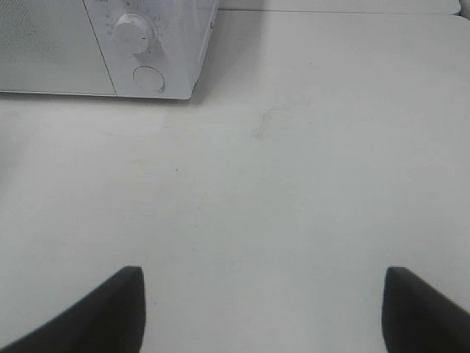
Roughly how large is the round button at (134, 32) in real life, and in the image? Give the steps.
Physical size: about 4.1 cm
Endpoints: (120, 47), (147, 20)
Apparent size = sqrt((147 - 120)^2 + (47 - 20)^2) = 38 px
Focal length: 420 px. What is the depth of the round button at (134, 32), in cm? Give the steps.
Depth = focal length * physical size / apparent size = 420 * 4.1 / 38 = 45.3 cm
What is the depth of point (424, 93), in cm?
52.4
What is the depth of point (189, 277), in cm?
36.8
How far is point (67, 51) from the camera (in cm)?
47.2
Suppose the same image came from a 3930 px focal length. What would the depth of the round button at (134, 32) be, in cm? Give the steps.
Depth = focal length * physical size / apparent size = 3930 * 4.1 / 38 = 424.0 cm
